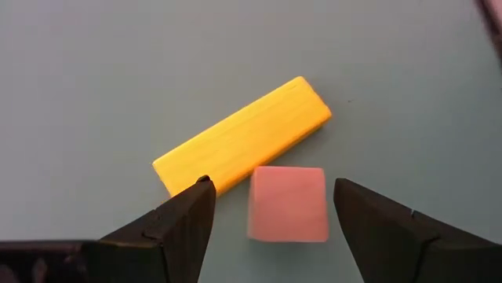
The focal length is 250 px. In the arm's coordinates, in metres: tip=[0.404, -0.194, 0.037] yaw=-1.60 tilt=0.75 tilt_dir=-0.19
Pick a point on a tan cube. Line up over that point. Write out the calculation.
Tan cube: at (287, 202)
Spot straight below the gripper: (276, 188)
Error right in the picture ≈ 0.003 m
Error up in the picture ≈ -0.007 m
Picture right, in the arm's axes = (cos(yaw), sin(yaw)) = (cos(-1.60), sin(-1.60)) = (-0.029, -1.000)
Picture up, in the arm's axes = (-sin(yaw), cos(yaw)) = (1.000, -0.029)
Move = error right · picture right + error up · picture up = 0.003 · (-0.029, -1.000) + (-0.007) · (1.000, -0.029) = (-0.007, -0.003) m
New position = tip + move = (0.404, -0.194) + (-0.007, -0.003) = (0.397, -0.197) m
Length of the move = √((-0.007)² + (-0.003)²) = 0.008 m
Lined up to begin with (within 0.02 m)? 0.008 < 0.02, so yes
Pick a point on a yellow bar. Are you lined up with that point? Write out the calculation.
Yellow bar: at (243, 135)
Spot straight below the gripper: (276, 188)
Error right in the picture ≈ -0.015 m
Error up in the picture ≈ 0.028 m
Picture right, in the arm's axes = (cos(yaw), sin(yaw)) = (cos(-1.60), sin(-1.60)) = (-0.029, -1.000)
Picture up, in the arm's axes = (-sin(yaw), cos(yaw)) = (1.000, -0.029)
Move = error right · picture right + error up · picture up = -0.015 · (-0.029, -1.000) + 0.028 · (1.000, -0.029) = (0.028, 0.014) m
New position = tip + move = (0.404, -0.194) + (0.028, 0.014) = (0.432, -0.180) m
Length of the move = √(0.028² + 0.014²) = 0.031 m
Lined up (within 0.02 m)? 0.031 ≥ 0.02, so no
